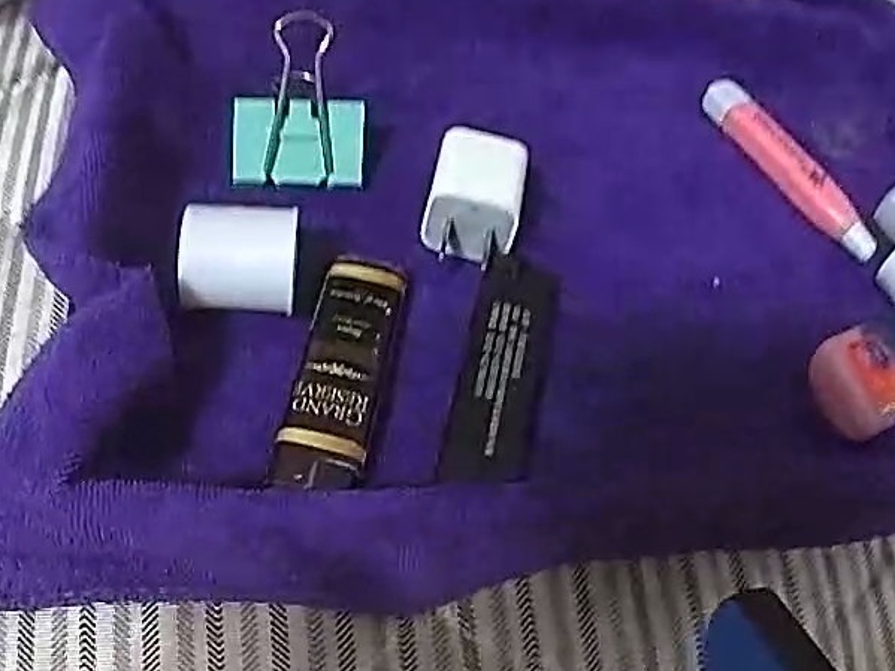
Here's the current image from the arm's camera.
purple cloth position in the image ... (662,499)
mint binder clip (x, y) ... (299,141)
